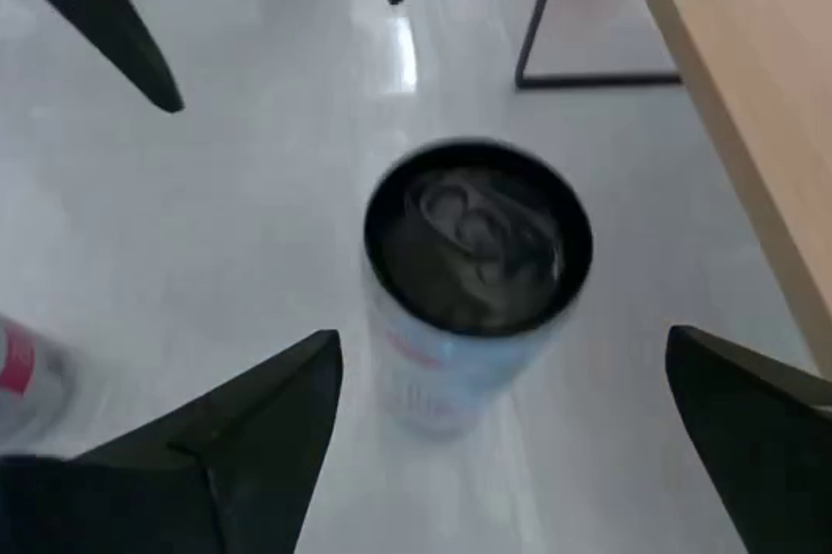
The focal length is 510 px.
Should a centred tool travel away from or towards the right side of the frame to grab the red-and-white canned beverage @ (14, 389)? away from
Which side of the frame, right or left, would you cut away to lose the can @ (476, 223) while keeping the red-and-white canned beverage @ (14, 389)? right
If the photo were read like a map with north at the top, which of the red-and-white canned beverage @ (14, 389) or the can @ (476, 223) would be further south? the red-and-white canned beverage
